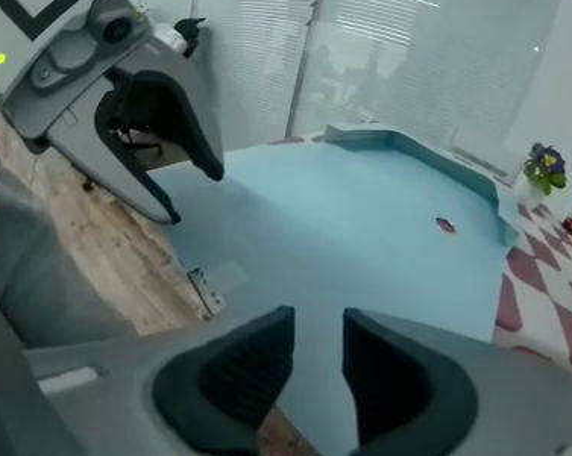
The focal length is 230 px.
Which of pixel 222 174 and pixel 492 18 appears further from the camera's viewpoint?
pixel 492 18

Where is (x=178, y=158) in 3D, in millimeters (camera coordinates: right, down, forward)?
(-912, -558, 1794)

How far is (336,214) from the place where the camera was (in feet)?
0.734

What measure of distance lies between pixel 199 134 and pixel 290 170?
0.142m

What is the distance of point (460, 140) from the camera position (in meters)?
0.780

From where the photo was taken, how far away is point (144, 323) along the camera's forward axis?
2.796 feet

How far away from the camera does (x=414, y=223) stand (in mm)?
233

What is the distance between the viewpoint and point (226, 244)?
0.175 m

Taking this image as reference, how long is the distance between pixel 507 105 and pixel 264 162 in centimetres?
111.0

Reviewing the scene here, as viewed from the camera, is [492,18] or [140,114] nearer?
[140,114]

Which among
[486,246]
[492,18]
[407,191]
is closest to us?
[486,246]

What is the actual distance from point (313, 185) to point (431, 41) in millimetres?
1051

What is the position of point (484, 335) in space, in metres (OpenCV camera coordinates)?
(0.153, 0.093, 0.136)

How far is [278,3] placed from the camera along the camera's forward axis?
37.60 inches

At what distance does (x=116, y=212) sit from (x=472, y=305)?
5.181 ft

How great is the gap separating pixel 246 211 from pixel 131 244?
3.873 ft

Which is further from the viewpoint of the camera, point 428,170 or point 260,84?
point 260,84

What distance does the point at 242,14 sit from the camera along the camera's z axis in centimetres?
110.8

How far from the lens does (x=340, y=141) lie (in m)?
0.362

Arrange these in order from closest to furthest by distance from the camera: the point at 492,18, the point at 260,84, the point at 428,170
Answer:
the point at 428,170
the point at 492,18
the point at 260,84

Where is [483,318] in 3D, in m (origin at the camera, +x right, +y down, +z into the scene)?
(0.160, 0.083, 0.146)

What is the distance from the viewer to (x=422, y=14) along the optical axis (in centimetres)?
62.6

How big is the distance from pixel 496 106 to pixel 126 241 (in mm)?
1890
